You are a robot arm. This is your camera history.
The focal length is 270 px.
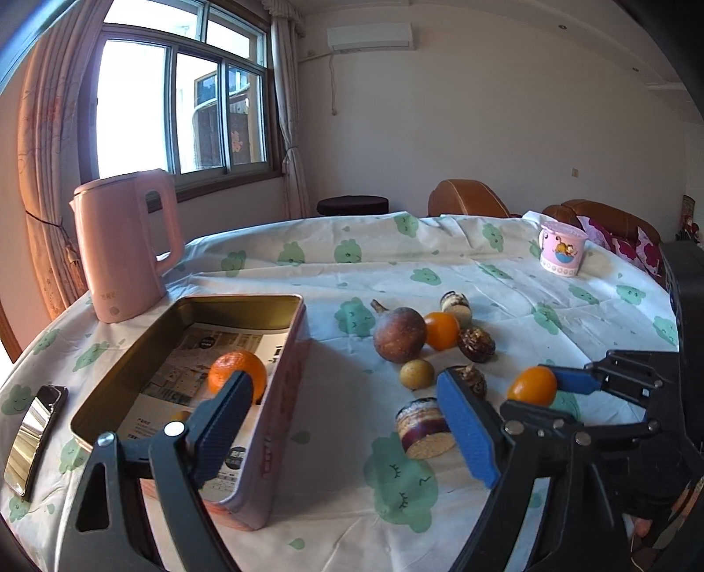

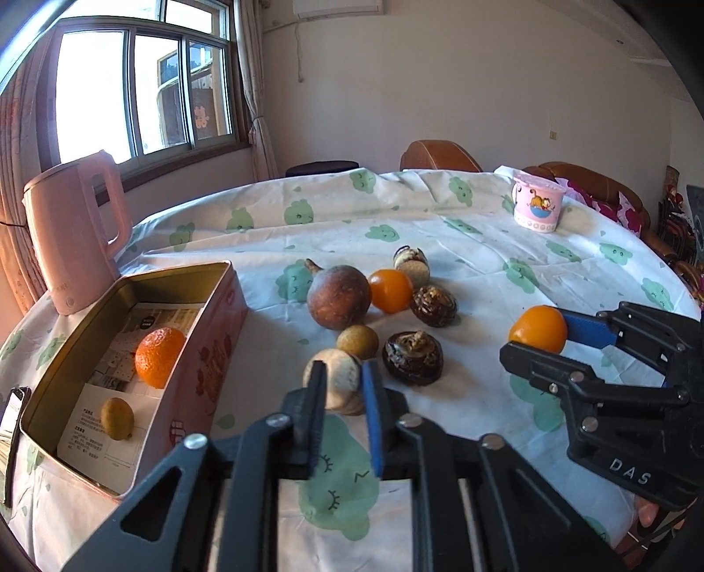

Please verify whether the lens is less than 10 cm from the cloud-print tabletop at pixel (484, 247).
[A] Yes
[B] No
[B]
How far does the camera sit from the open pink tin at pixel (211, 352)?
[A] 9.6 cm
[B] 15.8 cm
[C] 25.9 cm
[B]
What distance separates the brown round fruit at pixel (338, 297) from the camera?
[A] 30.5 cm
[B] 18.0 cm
[B]
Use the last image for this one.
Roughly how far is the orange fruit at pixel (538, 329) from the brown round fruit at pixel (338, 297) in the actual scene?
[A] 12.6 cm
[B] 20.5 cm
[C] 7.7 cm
[A]
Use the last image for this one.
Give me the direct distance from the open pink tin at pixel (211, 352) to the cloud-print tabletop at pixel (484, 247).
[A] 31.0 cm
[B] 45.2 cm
[A]
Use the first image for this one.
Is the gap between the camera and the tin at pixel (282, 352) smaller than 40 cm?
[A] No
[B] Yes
[B]
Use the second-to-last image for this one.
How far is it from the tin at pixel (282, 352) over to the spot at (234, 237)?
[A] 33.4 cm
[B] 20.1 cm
[A]
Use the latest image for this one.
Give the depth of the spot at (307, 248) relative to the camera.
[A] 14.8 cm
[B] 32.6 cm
[B]
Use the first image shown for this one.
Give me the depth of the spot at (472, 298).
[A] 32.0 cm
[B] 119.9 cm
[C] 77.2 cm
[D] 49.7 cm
[A]
